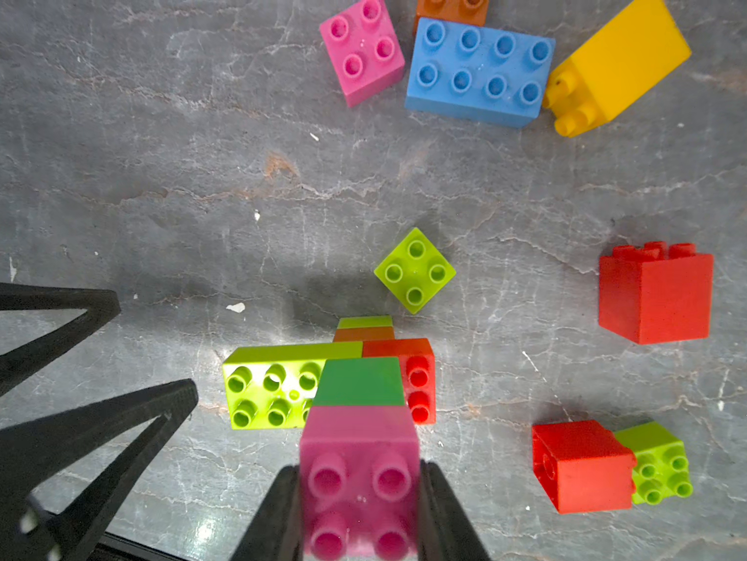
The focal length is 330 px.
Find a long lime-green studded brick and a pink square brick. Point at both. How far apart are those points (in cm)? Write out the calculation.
Long lime-green studded brick: at (271, 375), depth ≈ 14.5 cm
Pink square brick: at (362, 45), depth ≈ 15.5 cm
Difference across the image ≈ 14.8 cm
Depth difference = 15.5 − 14.5 = 1.0 cm
Total distance = √(difference across the image² + depth difference²) = √(14.8² + 1.0²) = 14.8 cm
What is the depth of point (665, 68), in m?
0.139
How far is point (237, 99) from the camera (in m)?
0.181
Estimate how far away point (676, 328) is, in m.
0.160
